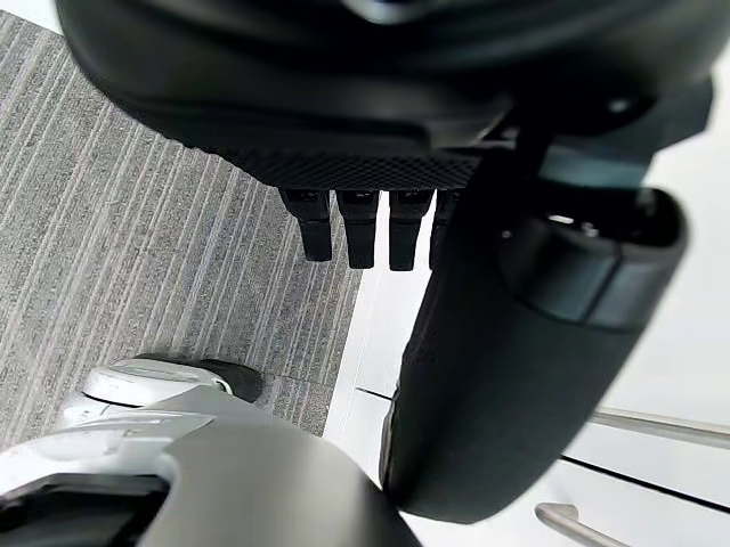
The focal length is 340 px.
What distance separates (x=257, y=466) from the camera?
80 mm

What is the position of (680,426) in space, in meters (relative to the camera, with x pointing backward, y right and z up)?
(-0.181, 0.161, -0.074)

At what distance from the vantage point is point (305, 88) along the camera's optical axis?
1.83 inches

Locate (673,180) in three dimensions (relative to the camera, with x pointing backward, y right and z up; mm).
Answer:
(-221, 191, 71)

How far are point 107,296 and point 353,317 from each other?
1.312 feet

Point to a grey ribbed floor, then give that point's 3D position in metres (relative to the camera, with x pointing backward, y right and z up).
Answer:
[138, 228], at (-0.549, -0.392, 0.099)

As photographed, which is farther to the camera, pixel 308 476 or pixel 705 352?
pixel 705 352

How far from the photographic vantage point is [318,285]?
2.160 feet

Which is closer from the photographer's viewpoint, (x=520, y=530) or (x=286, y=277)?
(x=520, y=530)

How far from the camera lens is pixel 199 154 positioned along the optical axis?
23.41 inches

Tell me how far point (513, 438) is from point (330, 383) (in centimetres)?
61.3

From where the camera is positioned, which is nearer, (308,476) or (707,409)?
(308,476)

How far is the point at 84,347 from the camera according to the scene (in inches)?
19.87

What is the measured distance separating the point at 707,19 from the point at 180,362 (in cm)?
64.4

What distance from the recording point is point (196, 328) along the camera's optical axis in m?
0.566

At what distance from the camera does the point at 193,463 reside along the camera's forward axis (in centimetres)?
7.6

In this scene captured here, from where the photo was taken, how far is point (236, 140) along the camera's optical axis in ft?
0.188

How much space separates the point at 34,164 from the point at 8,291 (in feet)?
0.633
